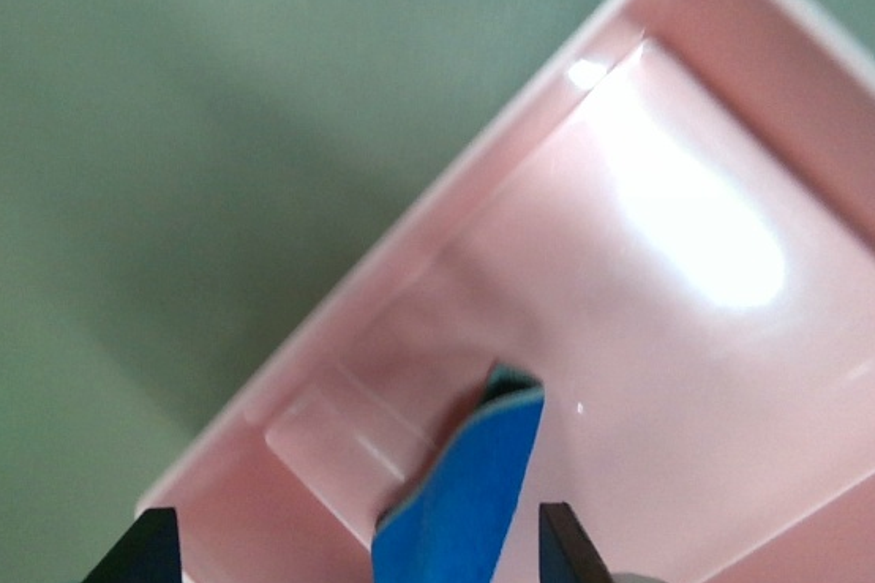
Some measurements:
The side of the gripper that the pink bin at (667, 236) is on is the right.
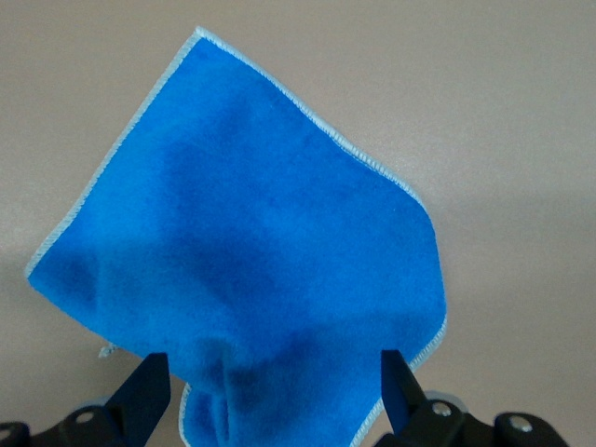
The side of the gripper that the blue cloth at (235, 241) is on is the left.
